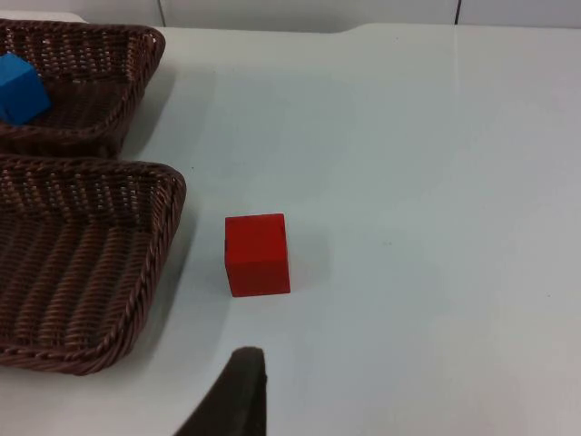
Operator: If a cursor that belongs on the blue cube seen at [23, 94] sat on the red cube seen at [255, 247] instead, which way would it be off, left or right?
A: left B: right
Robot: B
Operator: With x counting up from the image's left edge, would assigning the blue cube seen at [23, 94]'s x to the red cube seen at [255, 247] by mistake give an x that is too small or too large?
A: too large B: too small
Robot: B
